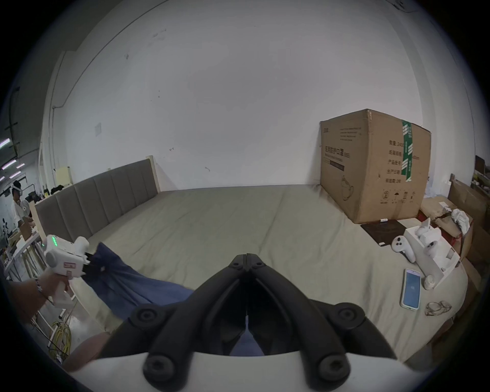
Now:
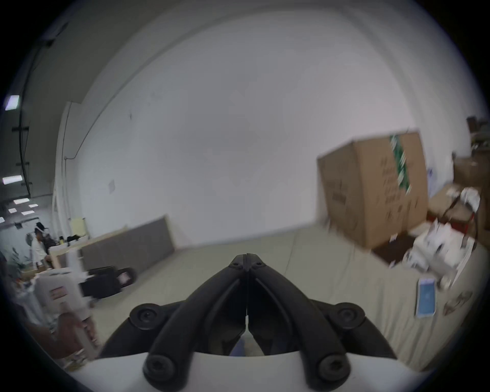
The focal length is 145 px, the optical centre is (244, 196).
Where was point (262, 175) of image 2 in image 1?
[259, 125]
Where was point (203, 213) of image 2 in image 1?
[190, 157]
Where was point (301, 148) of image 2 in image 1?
[307, 107]
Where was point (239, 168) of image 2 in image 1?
[236, 113]
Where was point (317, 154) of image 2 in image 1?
[321, 117]
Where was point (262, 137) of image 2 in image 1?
[267, 87]
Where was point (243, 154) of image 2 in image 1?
[244, 100]
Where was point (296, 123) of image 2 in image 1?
[306, 81]
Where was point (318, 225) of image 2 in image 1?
[309, 187]
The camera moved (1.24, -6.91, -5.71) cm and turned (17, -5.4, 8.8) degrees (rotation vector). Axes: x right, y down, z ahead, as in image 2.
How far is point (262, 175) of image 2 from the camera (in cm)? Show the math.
Same point in image 1: (259, 125)
Lens distortion: too large to triangulate
Estimated depth ≈ 115.8 cm
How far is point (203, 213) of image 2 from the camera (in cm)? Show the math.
Same point in image 1: (190, 157)
Lens distortion: small
Without the rotation = (190, 157) rotated by (-17, 5.4, -8.8) degrees = (204, 208)
Parallax in y = 208 - 213 = -5 px, too small to triangulate
Estimated depth ≈ 130.7 cm
